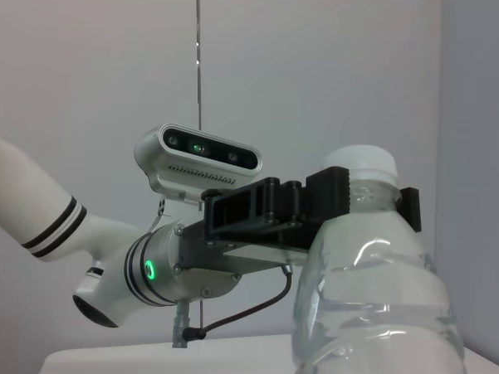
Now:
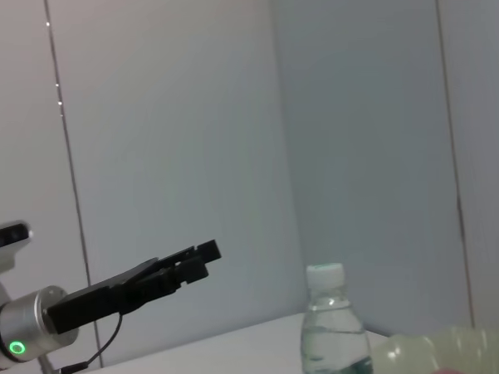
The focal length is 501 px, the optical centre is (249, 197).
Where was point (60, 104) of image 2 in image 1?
[197, 63]
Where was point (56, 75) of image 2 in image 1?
[197, 36]
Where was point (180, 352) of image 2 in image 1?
[283, 341]
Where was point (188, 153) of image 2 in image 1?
[324, 129]
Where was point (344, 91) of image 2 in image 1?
out of view
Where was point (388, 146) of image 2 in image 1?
out of view
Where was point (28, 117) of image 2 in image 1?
[166, 73]
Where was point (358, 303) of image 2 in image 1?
[498, 333]
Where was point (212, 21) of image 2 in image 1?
out of view
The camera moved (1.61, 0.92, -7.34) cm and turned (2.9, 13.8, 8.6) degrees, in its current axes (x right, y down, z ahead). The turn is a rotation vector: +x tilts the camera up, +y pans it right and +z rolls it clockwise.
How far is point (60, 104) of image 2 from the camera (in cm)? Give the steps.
Same point in image 1: (197, 63)
Lens distortion: small
Corrected for the turn = (197, 63) rotated by (-2.9, -13.8, -8.6) degrees = (52, 102)
Disparity in x = 52 − 60 = -8 px, too small to triangulate
Depth ≈ 78.4 cm
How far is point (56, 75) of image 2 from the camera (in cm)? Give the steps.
Same point in image 1: (197, 36)
Lens distortion: small
Corrected for the turn = (197, 36) rotated by (-2.9, -13.8, -8.6) degrees = (48, 74)
Disparity in x = 48 − 56 = -8 px, too small to triangulate
Depth ≈ 78.2 cm
